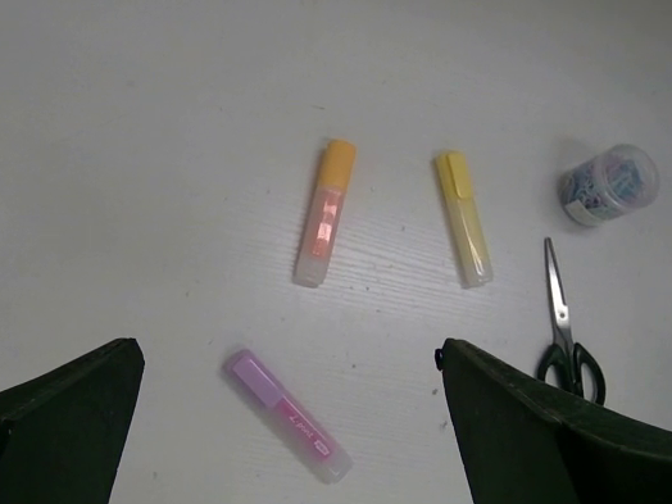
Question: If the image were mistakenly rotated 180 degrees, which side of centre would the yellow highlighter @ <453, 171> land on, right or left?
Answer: Left

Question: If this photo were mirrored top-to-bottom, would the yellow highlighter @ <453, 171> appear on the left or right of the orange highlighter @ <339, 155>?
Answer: Right

